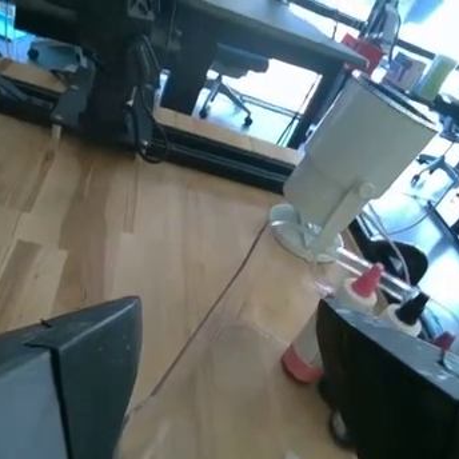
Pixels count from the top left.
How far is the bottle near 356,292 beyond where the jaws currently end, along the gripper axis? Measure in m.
0.190

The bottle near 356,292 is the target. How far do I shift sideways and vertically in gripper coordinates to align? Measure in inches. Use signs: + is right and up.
[+4.3, -3.6]

